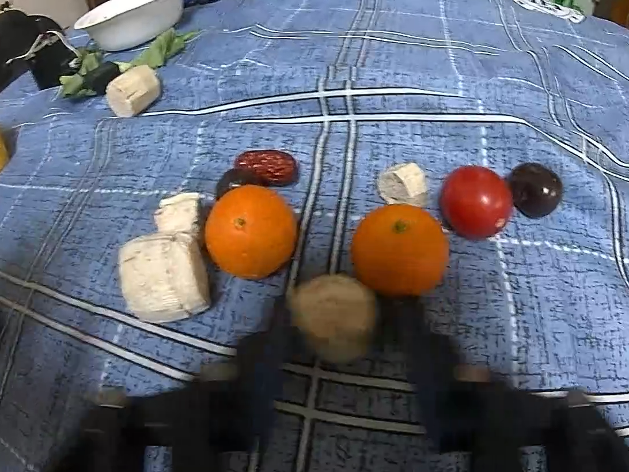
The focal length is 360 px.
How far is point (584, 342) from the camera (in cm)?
11.1
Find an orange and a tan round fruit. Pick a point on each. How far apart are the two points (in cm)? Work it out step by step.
Orange: at (400, 249), depth ≈ 11.6 cm
Tan round fruit: at (333, 309), depth ≈ 11.3 cm
Offset across the image ≈ 2.9 cm
Depth offset = 11.6 - 11.3 = 0.3 cm
Distance = √(offset across the image² + depth offset²) = √(2.9² + 0.3²) = 2.9 cm
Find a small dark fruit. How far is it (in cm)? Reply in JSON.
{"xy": [534, 184], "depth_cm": 14.4}
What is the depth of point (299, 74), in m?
0.22
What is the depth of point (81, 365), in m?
0.11
